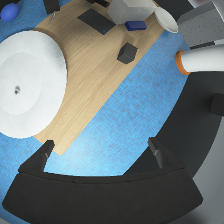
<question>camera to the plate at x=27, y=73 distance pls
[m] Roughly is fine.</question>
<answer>0.16 m</answer>
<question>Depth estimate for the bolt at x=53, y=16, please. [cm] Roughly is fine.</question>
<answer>14 cm</answer>
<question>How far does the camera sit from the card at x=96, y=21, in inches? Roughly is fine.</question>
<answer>7 in</answer>
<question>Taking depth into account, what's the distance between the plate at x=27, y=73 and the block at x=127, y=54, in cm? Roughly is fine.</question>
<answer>21 cm</answer>
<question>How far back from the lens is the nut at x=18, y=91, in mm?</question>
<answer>150 mm</answer>
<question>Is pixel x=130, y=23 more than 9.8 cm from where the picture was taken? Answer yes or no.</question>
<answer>yes</answer>
